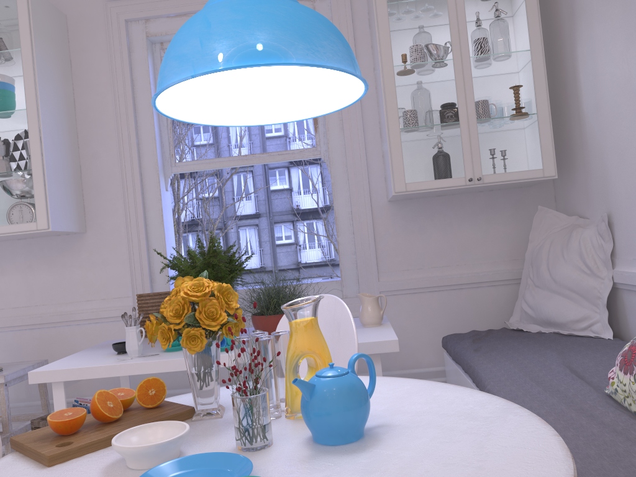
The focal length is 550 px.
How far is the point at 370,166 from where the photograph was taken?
319cm

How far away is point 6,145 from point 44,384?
1318mm

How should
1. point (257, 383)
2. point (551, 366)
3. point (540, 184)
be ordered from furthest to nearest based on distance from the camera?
point (540, 184) → point (551, 366) → point (257, 383)

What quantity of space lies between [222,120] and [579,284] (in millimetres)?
1851

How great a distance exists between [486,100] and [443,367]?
1463 millimetres

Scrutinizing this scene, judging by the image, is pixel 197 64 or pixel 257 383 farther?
pixel 197 64

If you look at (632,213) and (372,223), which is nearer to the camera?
(632,213)

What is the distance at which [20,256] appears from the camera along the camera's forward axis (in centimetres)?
331

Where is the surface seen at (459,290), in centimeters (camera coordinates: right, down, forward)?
(81, 30, 315)

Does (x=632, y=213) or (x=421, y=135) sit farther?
(x=421, y=135)

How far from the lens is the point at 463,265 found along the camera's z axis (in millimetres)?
3151

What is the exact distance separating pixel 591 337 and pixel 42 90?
301 centimetres

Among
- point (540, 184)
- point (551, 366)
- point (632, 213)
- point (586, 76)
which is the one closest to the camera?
point (551, 366)

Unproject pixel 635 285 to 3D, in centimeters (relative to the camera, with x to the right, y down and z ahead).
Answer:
(133, 20, 231)

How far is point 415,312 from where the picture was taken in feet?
10.4

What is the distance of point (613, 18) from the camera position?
2.29 meters

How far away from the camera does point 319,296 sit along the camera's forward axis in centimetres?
128

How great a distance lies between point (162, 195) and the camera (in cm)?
332

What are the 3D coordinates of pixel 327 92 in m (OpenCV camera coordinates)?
(0.03, -0.44, 1.65)

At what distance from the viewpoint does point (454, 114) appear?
9.11 feet

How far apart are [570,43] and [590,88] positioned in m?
0.32

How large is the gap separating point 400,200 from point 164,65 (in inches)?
80.9

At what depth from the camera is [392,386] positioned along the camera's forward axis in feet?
4.73
